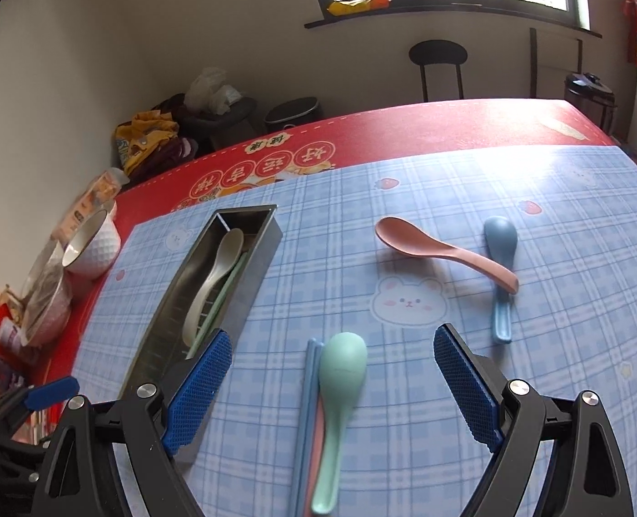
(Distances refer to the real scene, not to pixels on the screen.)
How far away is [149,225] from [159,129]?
599mm

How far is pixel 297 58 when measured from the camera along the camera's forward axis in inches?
38.27

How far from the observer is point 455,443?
14.7cm

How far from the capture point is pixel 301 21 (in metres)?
0.84

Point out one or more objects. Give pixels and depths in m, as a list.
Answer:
- beige spoon [212,279]: 0.298 m
- blue spoon [500,236]: 0.223 m
- steel utensil tray [262,248]: 0.287 m
- green spoon [339,393]: 0.185 m
- pink spoon [439,252]: 0.235 m

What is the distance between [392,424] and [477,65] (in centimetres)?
137.9

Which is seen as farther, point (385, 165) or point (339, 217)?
point (385, 165)

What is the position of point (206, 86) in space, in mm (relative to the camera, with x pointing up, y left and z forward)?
(670, 447, 886)

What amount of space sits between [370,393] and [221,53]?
1.35 metres

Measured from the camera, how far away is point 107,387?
0.26 meters

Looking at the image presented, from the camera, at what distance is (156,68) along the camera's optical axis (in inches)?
37.72

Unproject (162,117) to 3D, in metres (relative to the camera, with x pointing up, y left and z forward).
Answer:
(0.535, 0.600, 0.850)

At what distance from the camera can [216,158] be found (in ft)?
1.87

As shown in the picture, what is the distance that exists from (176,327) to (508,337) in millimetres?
318

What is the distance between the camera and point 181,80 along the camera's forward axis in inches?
40.39

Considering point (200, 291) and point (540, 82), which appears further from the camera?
point (540, 82)

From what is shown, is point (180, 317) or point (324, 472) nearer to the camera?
point (324, 472)

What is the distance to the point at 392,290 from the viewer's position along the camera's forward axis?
24.3cm
